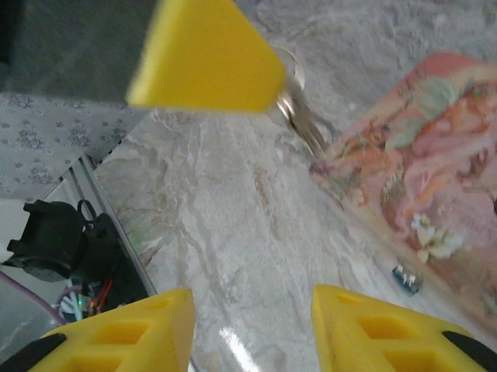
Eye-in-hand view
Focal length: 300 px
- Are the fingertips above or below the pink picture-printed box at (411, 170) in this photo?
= below
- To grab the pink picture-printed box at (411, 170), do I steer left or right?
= right
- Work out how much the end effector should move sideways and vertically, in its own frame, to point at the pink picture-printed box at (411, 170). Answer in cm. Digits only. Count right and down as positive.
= 13.3, 2.1
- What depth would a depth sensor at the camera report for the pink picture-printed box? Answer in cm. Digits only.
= 24.7
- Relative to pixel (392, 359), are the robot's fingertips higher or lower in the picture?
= higher
